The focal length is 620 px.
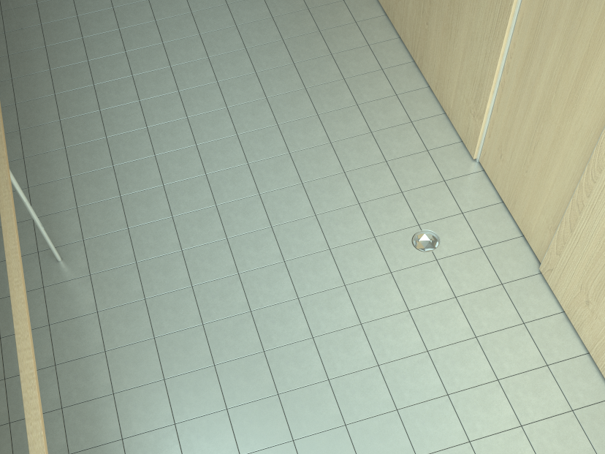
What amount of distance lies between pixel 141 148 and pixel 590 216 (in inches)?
128

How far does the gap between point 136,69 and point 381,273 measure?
2887mm

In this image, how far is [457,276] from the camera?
4.20 meters

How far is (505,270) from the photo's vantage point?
422cm

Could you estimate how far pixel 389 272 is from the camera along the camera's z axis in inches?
167

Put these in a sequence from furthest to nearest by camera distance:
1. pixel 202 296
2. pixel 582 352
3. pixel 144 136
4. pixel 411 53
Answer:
pixel 411 53, pixel 144 136, pixel 202 296, pixel 582 352

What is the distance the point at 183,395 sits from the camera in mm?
3676

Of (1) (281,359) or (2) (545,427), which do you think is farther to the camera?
(1) (281,359)

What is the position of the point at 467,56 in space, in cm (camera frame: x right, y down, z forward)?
(111, -108, 475)

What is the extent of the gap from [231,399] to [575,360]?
2.10m

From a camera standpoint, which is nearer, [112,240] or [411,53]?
[112,240]

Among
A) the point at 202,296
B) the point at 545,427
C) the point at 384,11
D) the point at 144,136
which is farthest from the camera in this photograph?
the point at 384,11

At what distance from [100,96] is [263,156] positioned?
153cm

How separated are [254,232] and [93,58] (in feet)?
7.91

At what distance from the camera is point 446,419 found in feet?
11.5

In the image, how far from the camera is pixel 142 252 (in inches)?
175

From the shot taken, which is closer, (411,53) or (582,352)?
(582,352)

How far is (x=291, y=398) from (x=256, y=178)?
1845mm

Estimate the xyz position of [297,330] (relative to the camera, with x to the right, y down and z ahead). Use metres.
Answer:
(-0.03, 0.63, 3.97)

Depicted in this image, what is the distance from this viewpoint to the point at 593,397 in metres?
3.56

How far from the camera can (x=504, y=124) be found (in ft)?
14.6

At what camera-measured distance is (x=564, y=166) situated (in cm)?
384

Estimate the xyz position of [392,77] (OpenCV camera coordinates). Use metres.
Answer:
(0.71, -1.12, 5.57)
